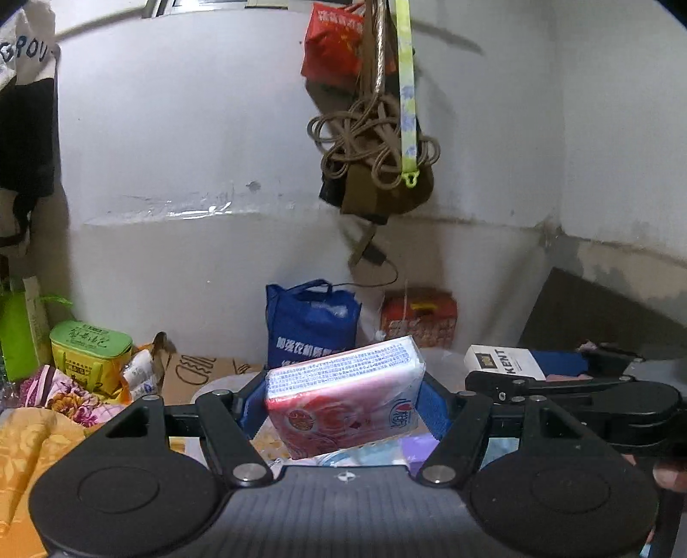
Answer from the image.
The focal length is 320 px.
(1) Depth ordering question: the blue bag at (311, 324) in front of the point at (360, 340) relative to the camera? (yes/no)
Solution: yes
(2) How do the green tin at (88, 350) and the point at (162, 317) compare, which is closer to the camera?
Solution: the green tin at (88, 350)
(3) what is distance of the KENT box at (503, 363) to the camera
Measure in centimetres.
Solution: around 20.2 cm
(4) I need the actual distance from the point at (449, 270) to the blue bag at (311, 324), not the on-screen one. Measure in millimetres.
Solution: around 529 mm
